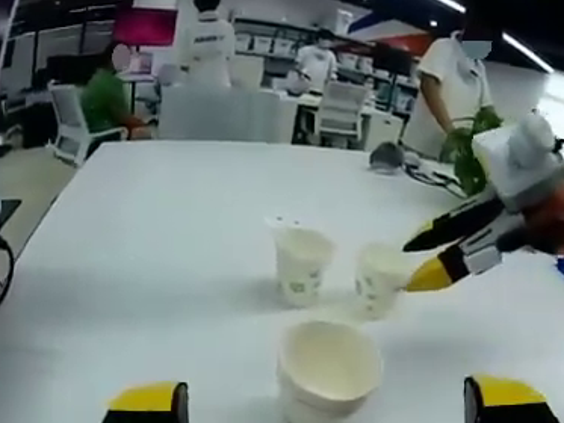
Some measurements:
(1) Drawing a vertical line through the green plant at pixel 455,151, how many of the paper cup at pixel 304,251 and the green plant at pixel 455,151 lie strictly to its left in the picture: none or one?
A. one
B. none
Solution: A
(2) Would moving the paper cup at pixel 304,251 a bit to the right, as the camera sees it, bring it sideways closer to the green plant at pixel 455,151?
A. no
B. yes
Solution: B
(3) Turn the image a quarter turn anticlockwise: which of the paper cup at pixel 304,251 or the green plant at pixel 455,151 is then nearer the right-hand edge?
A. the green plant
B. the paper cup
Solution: B
